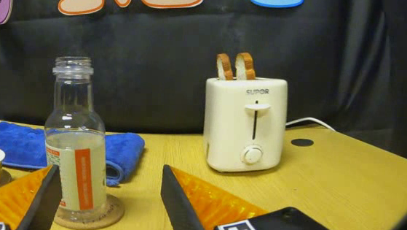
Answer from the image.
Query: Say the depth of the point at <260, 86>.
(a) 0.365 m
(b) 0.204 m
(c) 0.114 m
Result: (a)
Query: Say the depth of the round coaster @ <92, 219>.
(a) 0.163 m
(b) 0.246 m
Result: (b)
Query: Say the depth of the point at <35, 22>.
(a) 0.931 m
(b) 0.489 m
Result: (b)
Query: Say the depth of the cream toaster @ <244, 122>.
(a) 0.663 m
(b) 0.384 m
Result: (b)
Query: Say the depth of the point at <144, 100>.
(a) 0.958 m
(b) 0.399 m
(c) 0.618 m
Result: (c)
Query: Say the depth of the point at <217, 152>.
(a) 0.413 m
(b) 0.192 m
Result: (a)
